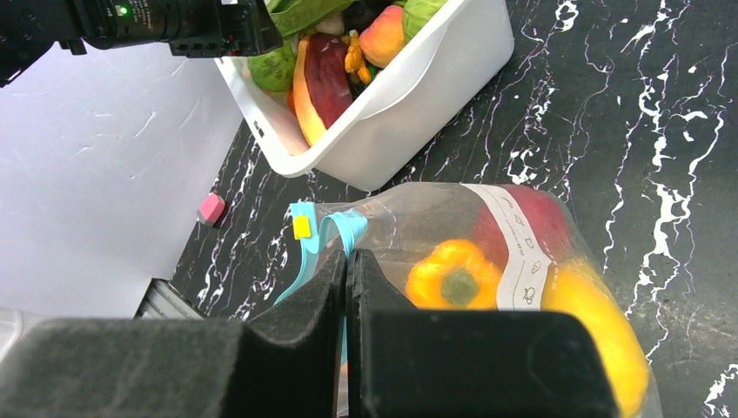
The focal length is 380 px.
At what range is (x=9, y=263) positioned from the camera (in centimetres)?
57.3

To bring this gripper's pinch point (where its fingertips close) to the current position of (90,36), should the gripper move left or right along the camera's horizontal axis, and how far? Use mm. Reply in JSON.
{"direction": "left", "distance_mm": 208}

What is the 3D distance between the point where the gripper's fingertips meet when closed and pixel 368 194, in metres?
0.359

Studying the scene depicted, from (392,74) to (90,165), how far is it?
1.819ft

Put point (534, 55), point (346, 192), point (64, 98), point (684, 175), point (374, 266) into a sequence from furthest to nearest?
1. point (64, 98)
2. point (346, 192)
3. point (534, 55)
4. point (684, 175)
5. point (374, 266)

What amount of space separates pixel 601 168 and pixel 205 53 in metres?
0.415

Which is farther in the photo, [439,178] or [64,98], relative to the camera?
[64,98]

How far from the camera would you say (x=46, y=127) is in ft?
1.862

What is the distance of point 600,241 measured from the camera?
0.336 metres

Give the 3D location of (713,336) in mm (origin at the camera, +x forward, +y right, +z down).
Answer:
(276, 254, 91)

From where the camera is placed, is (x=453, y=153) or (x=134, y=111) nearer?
(x=453, y=153)

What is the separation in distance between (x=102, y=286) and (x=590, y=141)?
0.793 metres

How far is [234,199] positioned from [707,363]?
65.4cm

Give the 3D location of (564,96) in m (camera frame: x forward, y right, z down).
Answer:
(0.400, 0.208, -0.125)

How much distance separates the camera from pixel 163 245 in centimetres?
73.8

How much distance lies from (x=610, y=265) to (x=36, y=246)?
78.5cm

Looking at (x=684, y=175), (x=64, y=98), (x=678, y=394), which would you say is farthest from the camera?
(x=64, y=98)

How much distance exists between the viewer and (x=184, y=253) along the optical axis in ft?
2.365

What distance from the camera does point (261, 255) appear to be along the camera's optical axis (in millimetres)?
591

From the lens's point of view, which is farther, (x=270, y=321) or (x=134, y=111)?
(x=134, y=111)

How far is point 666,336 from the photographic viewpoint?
0.290m

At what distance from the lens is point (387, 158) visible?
1.468 ft

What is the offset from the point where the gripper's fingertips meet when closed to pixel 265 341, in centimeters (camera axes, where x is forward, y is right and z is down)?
(-10.7, -0.4, -0.3)

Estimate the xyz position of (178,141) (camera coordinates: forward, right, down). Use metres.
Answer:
(0.713, -0.362, -0.135)

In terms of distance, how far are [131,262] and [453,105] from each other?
2.107 feet

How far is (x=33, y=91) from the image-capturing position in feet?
1.795

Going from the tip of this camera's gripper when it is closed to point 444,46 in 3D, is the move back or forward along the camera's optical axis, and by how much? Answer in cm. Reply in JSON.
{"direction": "forward", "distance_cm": 21.4}
